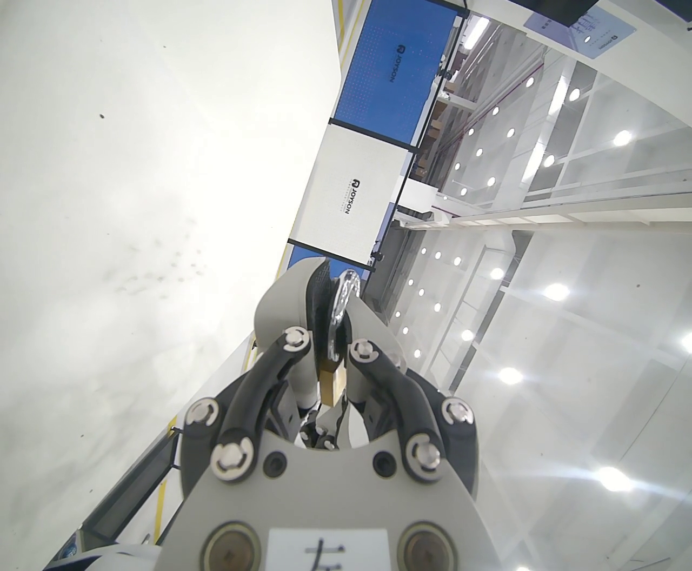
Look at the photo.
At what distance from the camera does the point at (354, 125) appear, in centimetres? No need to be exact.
Approximately 275 cm.
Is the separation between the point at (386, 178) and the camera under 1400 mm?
No.
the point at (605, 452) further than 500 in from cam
No.
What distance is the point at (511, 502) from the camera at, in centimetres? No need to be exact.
Approximately 688 cm.
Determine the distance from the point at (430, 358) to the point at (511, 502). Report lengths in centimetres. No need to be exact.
Approximately 518 cm.
